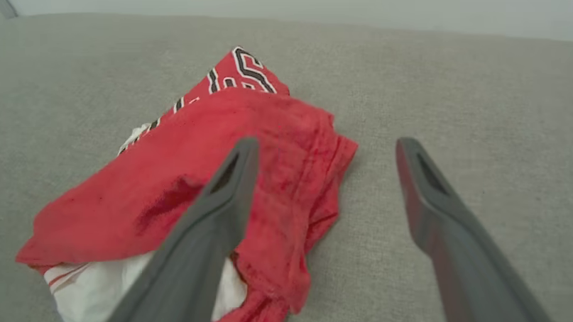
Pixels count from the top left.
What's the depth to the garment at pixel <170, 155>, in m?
The camera is 0.203 m from the garment at pixel <170, 155>.
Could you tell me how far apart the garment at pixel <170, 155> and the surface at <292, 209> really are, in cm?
Just about 7.6 cm.
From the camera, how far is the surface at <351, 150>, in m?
Maybe 0.258 m.
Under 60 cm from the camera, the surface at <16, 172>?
Yes
